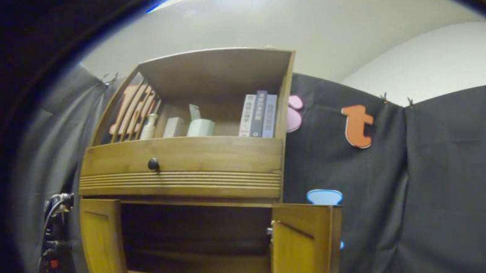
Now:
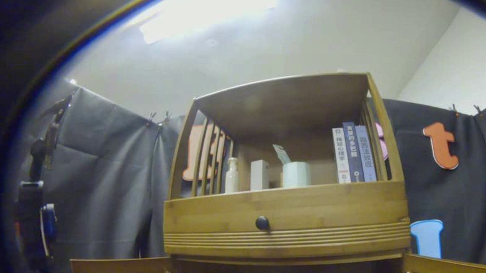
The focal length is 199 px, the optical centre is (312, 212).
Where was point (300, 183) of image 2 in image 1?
[199, 137]
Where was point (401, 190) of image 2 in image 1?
[280, 146]
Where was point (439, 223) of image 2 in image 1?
[338, 194]
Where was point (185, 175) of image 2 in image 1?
[112, 129]
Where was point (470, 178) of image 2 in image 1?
[380, 159]
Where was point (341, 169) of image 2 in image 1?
[243, 129]
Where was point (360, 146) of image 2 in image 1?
[266, 111]
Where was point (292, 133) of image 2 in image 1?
[214, 98]
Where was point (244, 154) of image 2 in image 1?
[167, 112]
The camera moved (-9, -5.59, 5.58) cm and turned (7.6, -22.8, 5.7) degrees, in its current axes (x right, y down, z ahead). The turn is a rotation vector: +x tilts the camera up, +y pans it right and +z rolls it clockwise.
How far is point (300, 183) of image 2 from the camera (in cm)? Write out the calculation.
Match in image 1: (199, 137)
Lens distortion: too large to triangulate
Estimated depth: about 48.8 cm
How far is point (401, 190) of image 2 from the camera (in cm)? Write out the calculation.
Match in image 1: (280, 146)
Lens distortion: too large to triangulate
Estimated depth: about 35.0 cm
